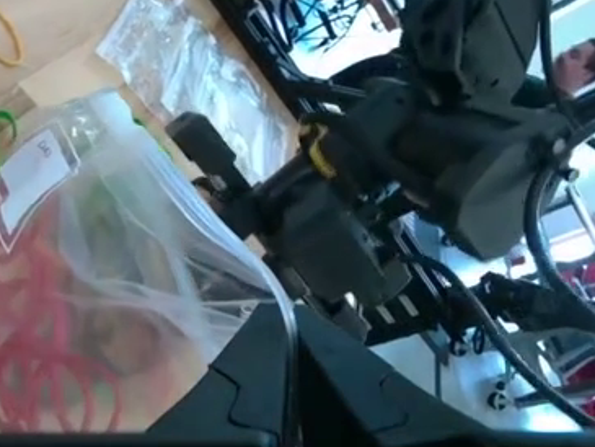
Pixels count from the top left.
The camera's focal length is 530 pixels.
What's the distance from my viewpoint to the surface at [273, 364]? Round it.
8 cm or so.
Can you tell me whether the surface at [511, 28] or the surface at [209, 85] is closer to the camera?
the surface at [511, 28]
How far is the surface at [590, 377] from me, looking through this camera? Round it.
364 cm or so.
